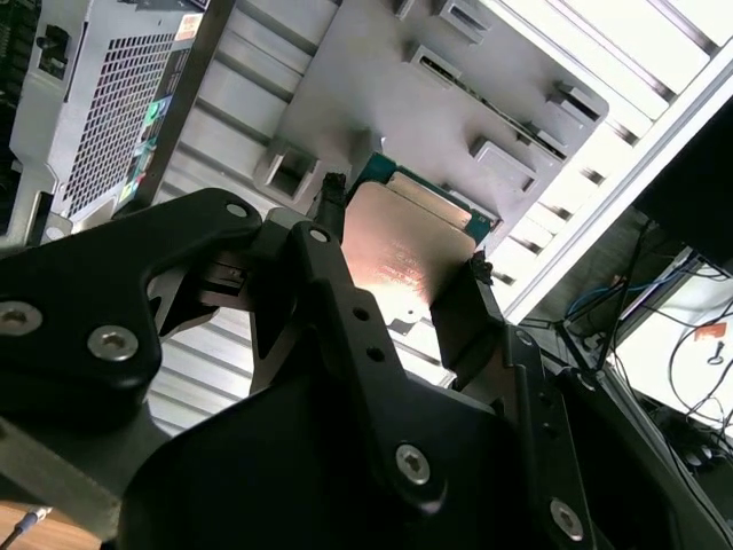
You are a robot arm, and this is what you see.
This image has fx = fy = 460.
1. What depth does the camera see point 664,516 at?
79 mm
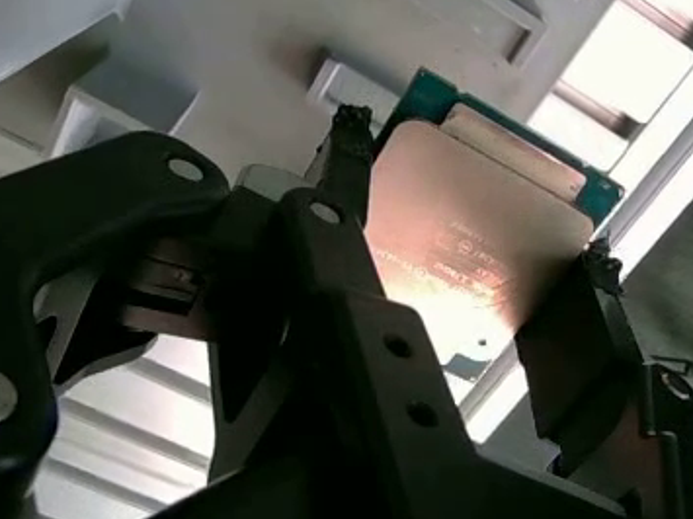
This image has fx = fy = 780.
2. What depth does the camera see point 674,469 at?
90 mm
